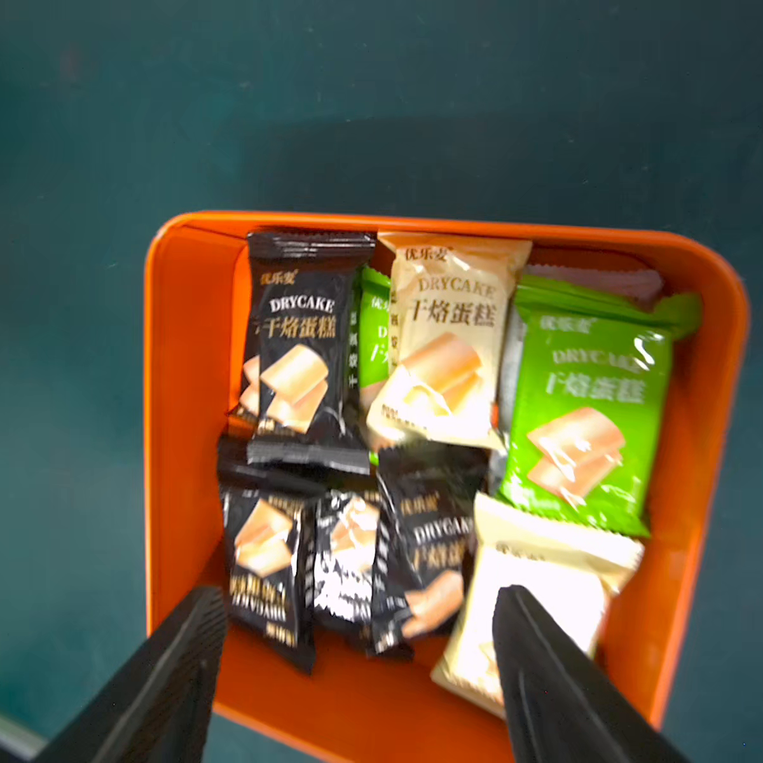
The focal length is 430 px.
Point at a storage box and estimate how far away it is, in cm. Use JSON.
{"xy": [370, 708], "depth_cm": 18.8}
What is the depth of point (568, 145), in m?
0.164
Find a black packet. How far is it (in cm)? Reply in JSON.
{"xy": [430, 475], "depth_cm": 17.0}
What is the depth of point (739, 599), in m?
0.164
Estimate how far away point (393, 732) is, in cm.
17.9
